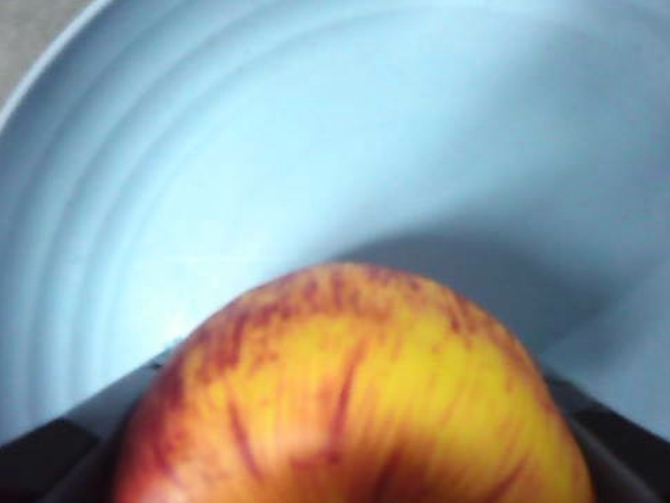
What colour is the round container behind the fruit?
Pale blue.
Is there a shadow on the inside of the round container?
Yes, a dark shadow falls across its inside.
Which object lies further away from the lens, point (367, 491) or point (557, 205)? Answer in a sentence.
Point (557, 205) sits farther back.
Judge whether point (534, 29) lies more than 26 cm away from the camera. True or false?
false
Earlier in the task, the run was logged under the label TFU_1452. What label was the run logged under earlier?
TFU_1452
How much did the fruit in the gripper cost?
I can't tell its price from the photo.
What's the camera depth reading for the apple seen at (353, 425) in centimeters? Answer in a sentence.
The apple seen at (353, 425) sits about 7.1 cm away.
